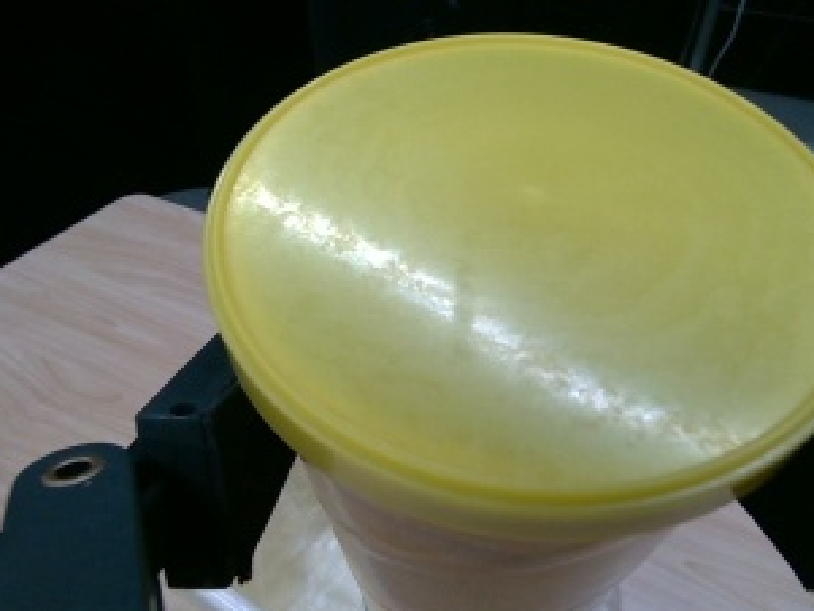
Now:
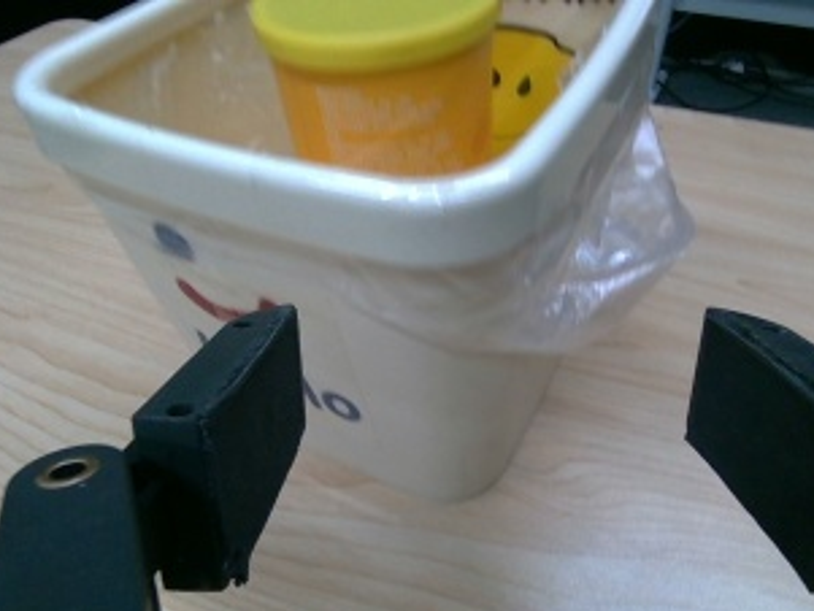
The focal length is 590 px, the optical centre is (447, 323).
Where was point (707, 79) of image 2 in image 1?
hidden
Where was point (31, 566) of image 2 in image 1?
on the gripper
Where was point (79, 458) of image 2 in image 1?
on the gripper
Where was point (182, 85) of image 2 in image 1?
hidden
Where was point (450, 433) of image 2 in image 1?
out of view
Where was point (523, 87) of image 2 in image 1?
hidden
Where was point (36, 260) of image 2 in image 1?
hidden
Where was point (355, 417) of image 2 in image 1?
out of view
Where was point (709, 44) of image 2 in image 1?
hidden
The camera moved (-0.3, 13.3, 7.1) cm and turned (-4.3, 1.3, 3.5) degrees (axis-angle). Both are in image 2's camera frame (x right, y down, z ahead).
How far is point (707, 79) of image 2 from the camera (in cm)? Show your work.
In image 1: hidden, so can't triangulate
Depth by eye ~ 175.5 cm
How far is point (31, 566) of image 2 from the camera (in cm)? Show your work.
In image 1: it moves with the camera, so can't triangulate
Depth by eye ~ 5.1 cm
